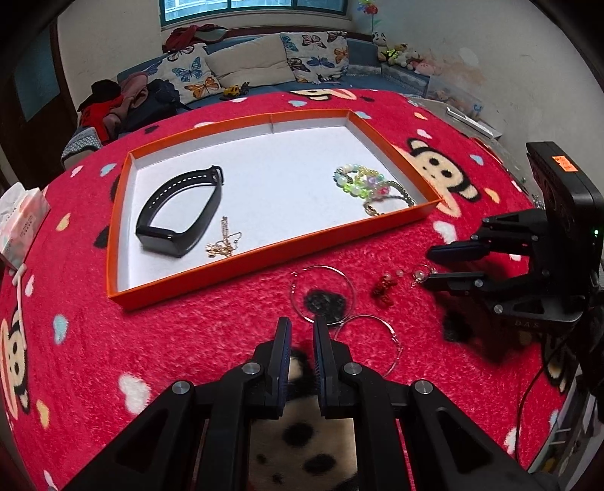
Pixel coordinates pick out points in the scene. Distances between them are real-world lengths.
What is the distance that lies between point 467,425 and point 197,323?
162 millimetres

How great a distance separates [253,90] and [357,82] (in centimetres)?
83.1

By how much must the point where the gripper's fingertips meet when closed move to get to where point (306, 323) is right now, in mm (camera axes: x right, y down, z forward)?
(3, 7, 25)

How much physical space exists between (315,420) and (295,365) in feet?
0.13

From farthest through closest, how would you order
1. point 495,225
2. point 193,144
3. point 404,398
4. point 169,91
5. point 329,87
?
point 329,87 → point 169,91 → point 193,144 → point 495,225 → point 404,398

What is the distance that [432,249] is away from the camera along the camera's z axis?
0.623ft

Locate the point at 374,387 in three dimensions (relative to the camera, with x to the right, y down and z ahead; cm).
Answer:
(2.4, 4.1, 6.6)

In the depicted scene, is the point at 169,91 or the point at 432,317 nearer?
the point at 432,317

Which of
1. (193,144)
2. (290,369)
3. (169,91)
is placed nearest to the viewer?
(290,369)

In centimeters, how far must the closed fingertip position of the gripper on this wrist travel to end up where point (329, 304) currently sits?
4.1

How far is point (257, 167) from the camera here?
23.1 cm

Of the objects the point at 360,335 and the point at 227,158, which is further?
the point at 227,158

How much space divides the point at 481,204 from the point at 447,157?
0.327 feet

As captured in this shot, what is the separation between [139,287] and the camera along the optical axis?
0.12 m

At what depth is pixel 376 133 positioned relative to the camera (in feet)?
0.81

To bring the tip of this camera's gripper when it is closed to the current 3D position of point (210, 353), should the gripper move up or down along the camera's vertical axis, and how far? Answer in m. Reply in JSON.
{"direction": "down", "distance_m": 0.026}

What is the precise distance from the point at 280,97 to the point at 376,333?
0.41 metres

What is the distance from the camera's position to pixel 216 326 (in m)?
0.15

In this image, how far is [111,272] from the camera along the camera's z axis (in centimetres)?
13.1

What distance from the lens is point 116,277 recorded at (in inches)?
5.30

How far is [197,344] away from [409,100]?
63.4 cm

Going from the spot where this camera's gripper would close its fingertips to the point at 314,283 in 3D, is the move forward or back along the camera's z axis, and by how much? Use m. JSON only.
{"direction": "forward", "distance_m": 0.043}

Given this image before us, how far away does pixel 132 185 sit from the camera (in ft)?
0.65

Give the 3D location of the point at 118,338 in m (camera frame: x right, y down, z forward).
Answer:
(-0.144, 0.060, 0.132)

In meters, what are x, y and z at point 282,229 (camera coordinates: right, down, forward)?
(-0.017, -0.027, 0.193)

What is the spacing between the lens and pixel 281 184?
0.22 metres
